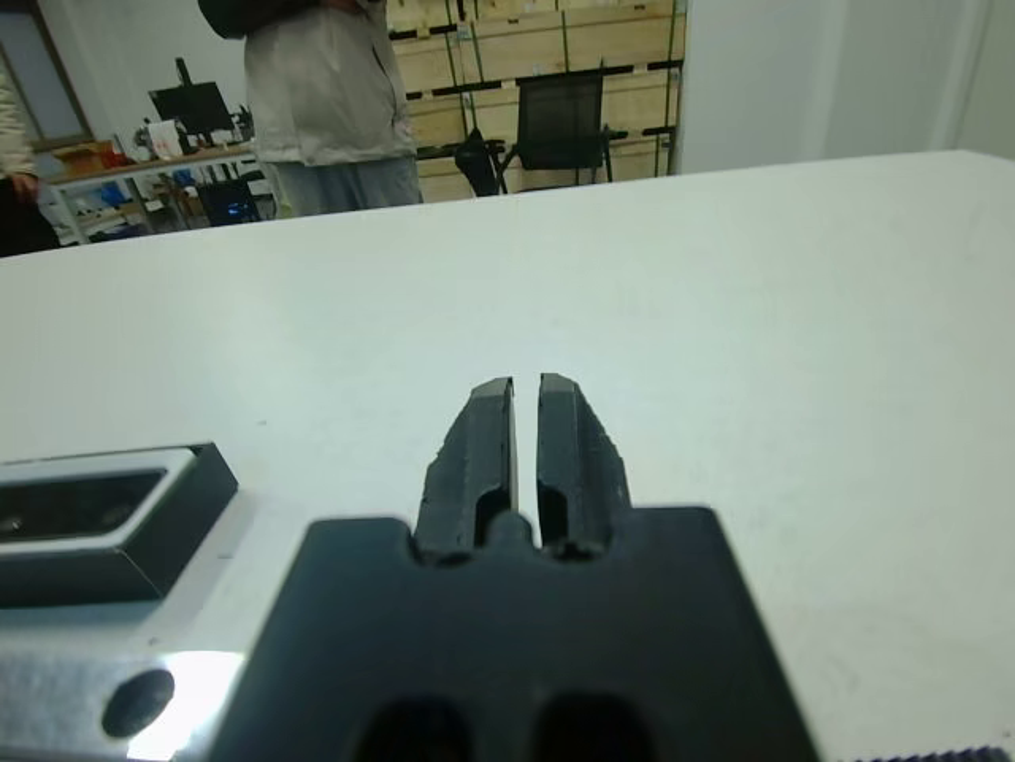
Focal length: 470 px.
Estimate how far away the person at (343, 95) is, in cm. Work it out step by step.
Physical span ≈ 38.6 cm
Edges: (252, 113), (401, 84)
Apparent span = √((401 - 252)² + (113 - 84)²) = 152 px
Depth = focal length · physical span / apparent span = 470 · 38.6 / 152 = 119.4 cm
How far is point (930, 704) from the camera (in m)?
0.091
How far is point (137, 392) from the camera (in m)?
0.249
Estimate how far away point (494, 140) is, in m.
2.262
